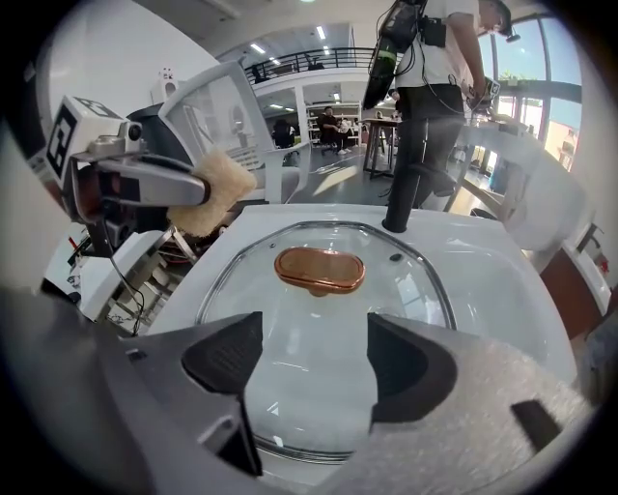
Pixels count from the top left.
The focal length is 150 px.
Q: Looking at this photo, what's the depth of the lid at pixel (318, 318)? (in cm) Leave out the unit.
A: 15.8
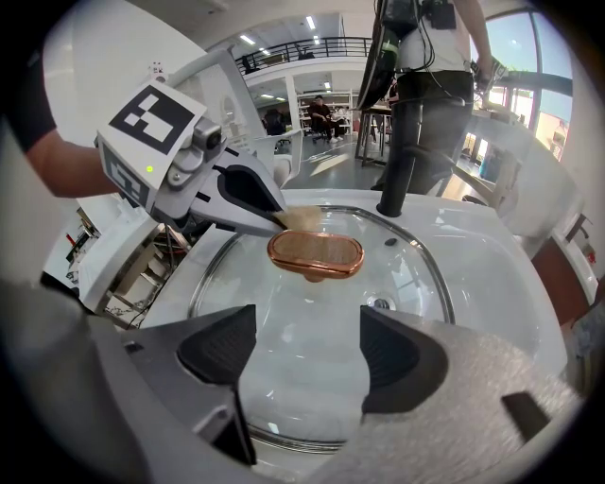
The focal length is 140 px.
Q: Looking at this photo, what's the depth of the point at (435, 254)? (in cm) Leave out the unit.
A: 17.4
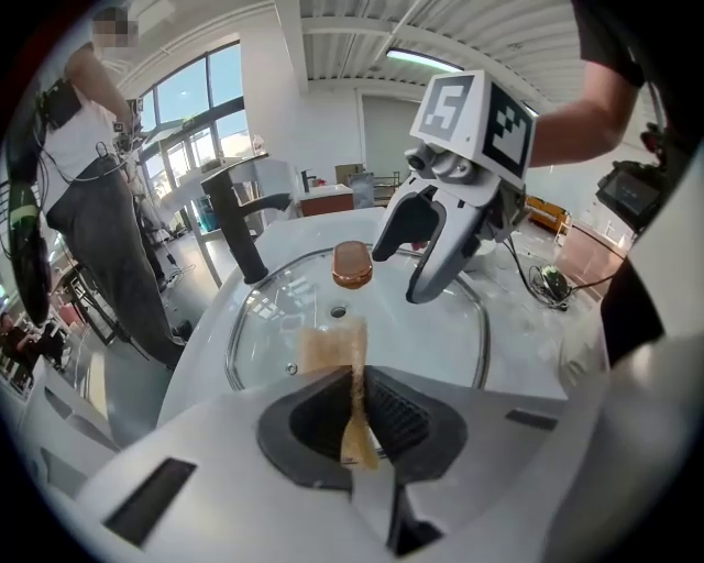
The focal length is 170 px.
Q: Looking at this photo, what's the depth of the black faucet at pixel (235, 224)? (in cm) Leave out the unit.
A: 20.9
